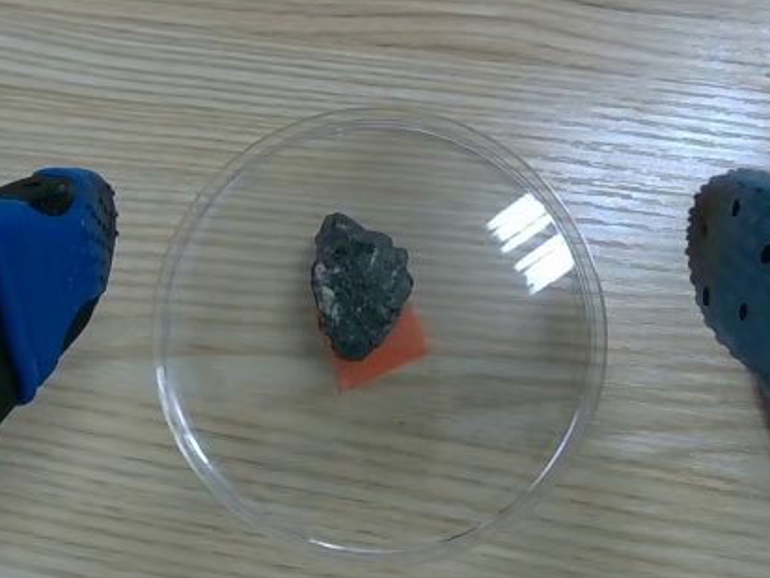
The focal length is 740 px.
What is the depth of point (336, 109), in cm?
17.6
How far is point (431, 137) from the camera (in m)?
0.173
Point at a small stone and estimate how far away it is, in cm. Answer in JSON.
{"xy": [362, 284], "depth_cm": 14.5}
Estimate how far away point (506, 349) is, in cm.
15.9
